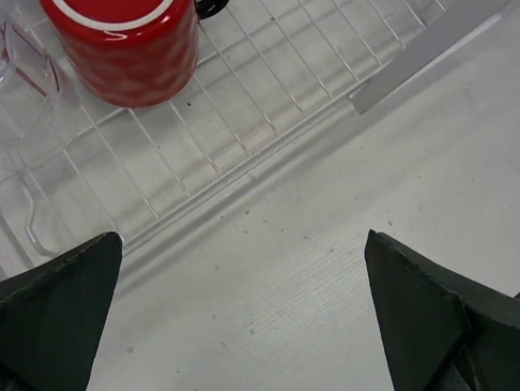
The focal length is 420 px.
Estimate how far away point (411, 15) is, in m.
0.393
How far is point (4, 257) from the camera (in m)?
0.303
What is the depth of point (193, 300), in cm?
32.1
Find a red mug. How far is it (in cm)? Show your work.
Pixel: (119, 16)
Opposite edges: (48, 19), (197, 19)
Apparent size = 197 - 48 = 149 px
Physical size ~ 7.9 cm
Depth = focal length * physical size / apparent size = 420 * 7.9 / 149 = 22.3 cm
